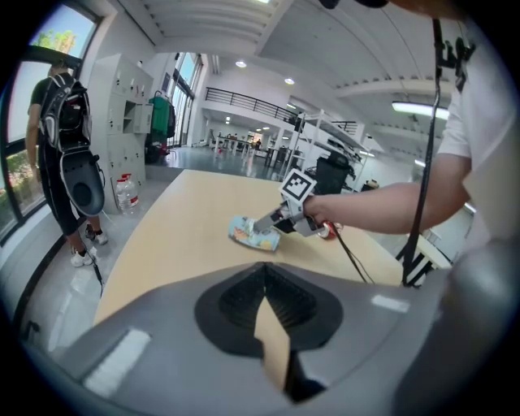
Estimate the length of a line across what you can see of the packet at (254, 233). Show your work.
Physical span ≈ 15.1 cm
Edges: (230, 224), (278, 243)
Span in pixels = sqrt((278 - 230)^2 + (243 - 224)^2) = 52 px
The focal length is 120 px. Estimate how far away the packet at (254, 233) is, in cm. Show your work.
Depth = focal length * physical span / span in pixels = 120 * 15.1 / 52 = 34.8 cm
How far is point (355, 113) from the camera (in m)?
2.19
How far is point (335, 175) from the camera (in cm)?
130.3
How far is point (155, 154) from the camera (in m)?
2.03
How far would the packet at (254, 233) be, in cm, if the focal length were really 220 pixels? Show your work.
Depth = focal length * physical span / span in pixels = 220 * 15.1 / 52 = 63.9 cm
